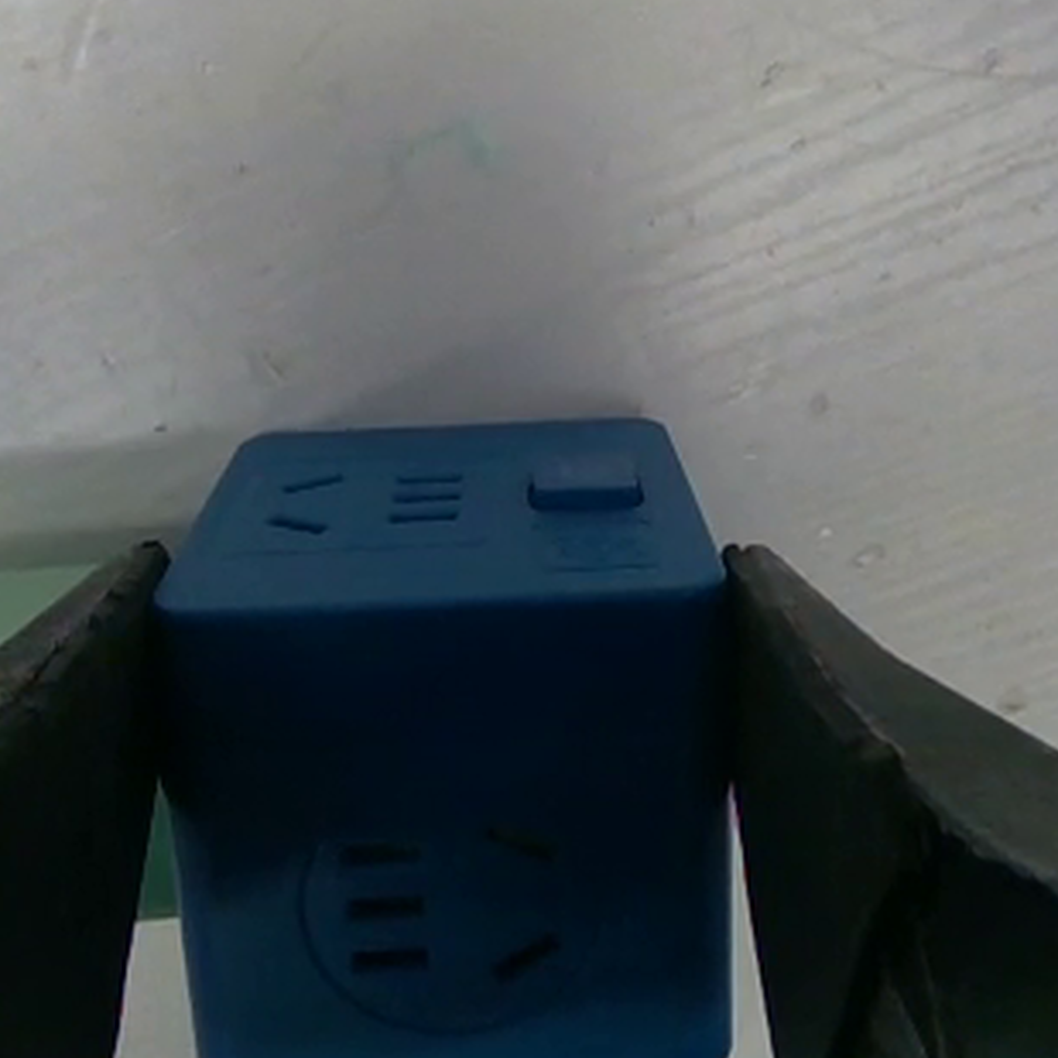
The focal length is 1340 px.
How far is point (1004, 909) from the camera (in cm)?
6.7
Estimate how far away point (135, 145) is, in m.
0.174
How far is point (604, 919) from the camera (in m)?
0.132
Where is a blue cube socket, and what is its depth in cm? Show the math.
Location: (446, 635)
Edge pixels: (166, 772), (723, 749)
Size in pixels = sqrt((723 - 166)^2 + (772 - 749)^2) = 557 px
True size: about 5.4 cm
Distance = focal length * true size / size in pixels = 1340 * 5.4 / 557 = 13.0 cm
